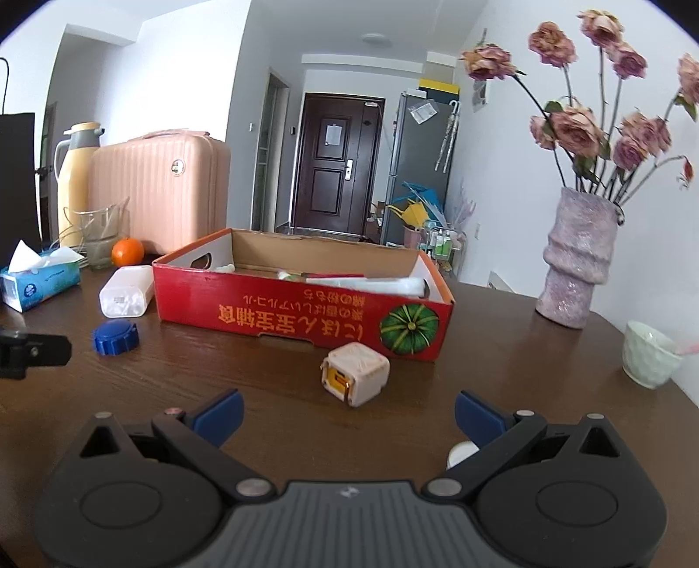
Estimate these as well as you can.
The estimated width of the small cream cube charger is 2.2 inches.
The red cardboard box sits 12.6 inches from the camera.
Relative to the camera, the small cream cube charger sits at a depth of 9.8 inches.
